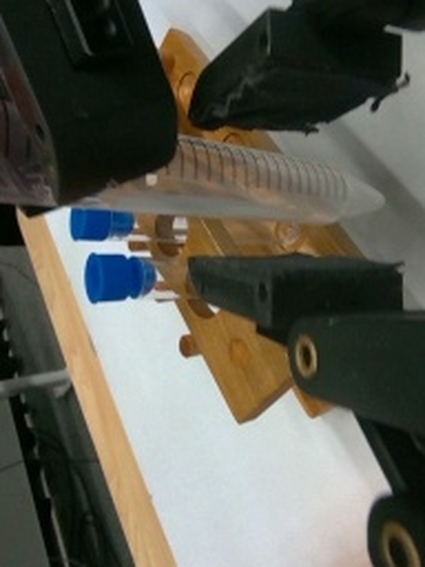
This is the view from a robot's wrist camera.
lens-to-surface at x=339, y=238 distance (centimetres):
22.1
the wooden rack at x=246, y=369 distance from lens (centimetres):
16.3
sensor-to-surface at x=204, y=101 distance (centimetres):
8.7
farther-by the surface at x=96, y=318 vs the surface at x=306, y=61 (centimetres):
35.4
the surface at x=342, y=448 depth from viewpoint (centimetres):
24.0
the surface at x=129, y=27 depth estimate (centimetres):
6.9
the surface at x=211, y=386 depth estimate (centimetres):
31.0
